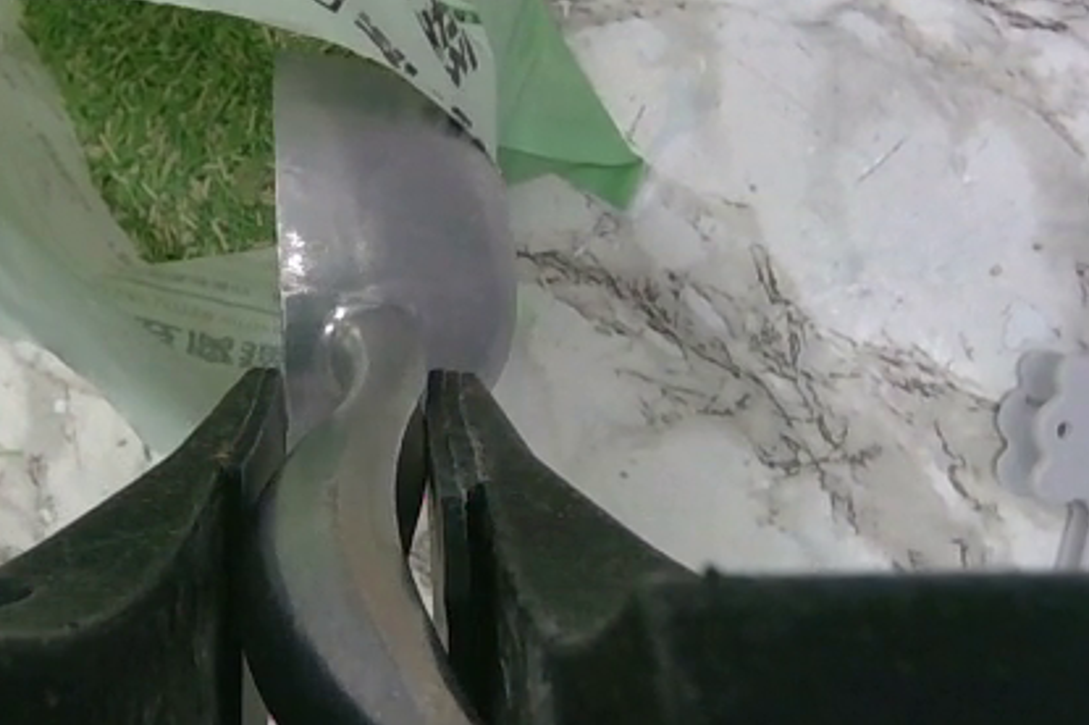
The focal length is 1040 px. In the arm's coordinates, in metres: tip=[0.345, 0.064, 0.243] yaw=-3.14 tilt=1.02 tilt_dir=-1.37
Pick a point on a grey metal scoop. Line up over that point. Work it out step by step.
Grey metal scoop: at (397, 277)
Spot straight below the gripper: (359, 388)
Gap right in the picture ≈ 0.001 m
Gap up in the picture ≈ 0.017 m
Picture right, in the arm's axes = (cos(yaw), sin(yaw)) = (cos(-3.14), sin(-3.14)) = (-1.000, -0.002)
Picture up, in the arm's axes = (-sin(yaw), cos(yaw)) = (0.002, -1.000)
Move = gap right · picture right + gap up · picture up = 0.001 · (-1.000, -0.002) + 0.017 · (0.002, -1.000) = (-0.001, -0.017) m
New position = tip + move = (0.345, 0.064) + (-0.001, -0.017) = (0.344, 0.047) m
Length of the move = √((-0.001)² + (-0.017)²) = 0.017 m
Lined up to begin with (within 0.02 m)? 0.017 < 0.02, so yes
